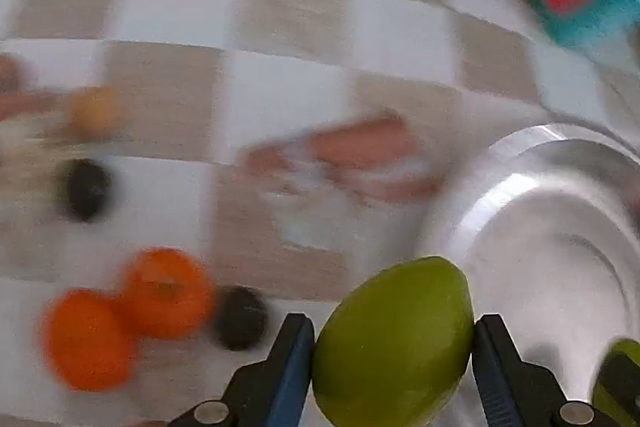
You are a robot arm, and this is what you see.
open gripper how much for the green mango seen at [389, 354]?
Roughly 36 mm.

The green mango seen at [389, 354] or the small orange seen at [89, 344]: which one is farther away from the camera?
Probably the small orange.

